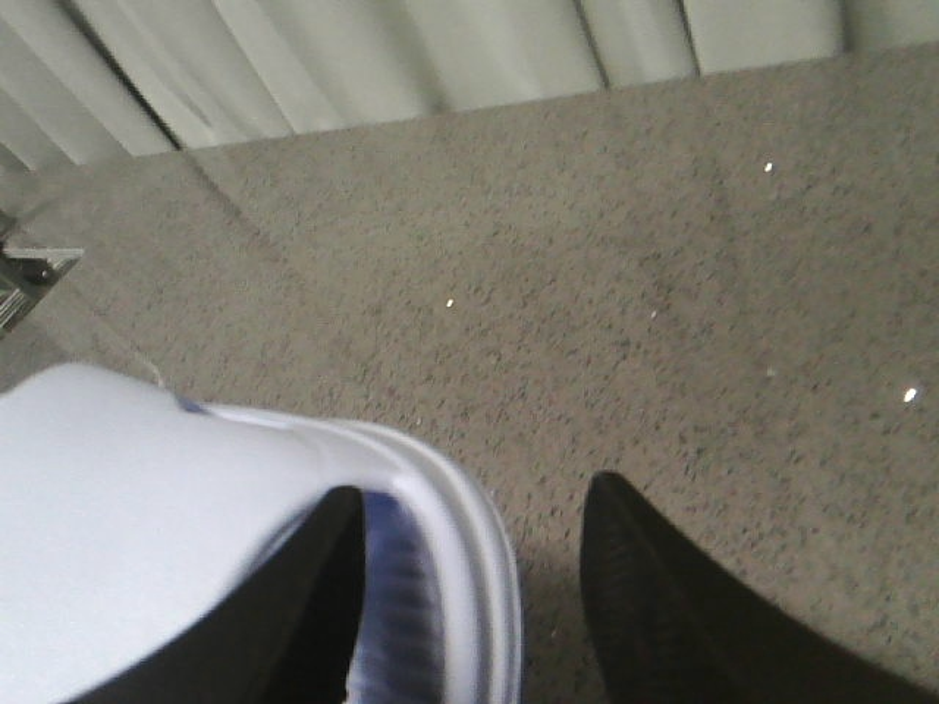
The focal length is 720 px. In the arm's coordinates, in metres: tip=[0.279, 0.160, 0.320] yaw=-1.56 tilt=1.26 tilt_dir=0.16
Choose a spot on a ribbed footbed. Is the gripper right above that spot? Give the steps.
Ribbed footbed: at (398, 616)
Going straight down, the gripper lands at: (527, 590)
Gap right in the picture ≈ -0.023 m
Gap up in the picture ≈ -0.003 m
Picture right, in the arm's axes = (cos(yaw), sin(yaw)) = (cos(-1.56), sin(-1.56)) = (0.011, -1.000)
Picture up, in the arm's axes = (-sin(yaw), cos(yaw)) = (1.000, 0.011)
Move = gap right × picture right + gap up × picture up = -0.023 × (0.011, -1.000) + (-0.003) × (1.000, 0.011) = (-0.003, 0.023) m
New position = tip + move = (0.279, 0.160) + (-0.003, 0.023) = (0.276, 0.183) m
Length of the move = √((-0.003)² + 0.023²) = 0.023 m
Lined up (within 0.02 m)? 0.023 ≥ 0.02, so no
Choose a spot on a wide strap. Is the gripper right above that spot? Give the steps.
Wide strap: at (131, 512)
Going straight down, the gripper lands at: (527, 590)
Gap right in the picture ≈ -0.073 m
Gap up in the picture ≈ 0.022 m
Picture right, in the arm's axes = (cos(yaw), sin(yaw)) = (cos(-1.56), sin(-1.56)) = (0.011, -1.000)
Picture up, in the arm's axes = (-sin(yaw), cos(yaw)) = (1.000, 0.011)
Move = gap right × picture right + gap up × picture up = -0.073 × (0.011, -1.000) + 0.022 × (1.000, 0.011) = (0.021, 0.073) m
New position = tip + move = (0.279, 0.160) + (0.021, 0.073) = (0.300, 0.233) m
Length of the move = √(0.021² + 0.073²) = 0.076 m
Lined up (within 0.02 m)? 0.076 ≥ 0.02, so no
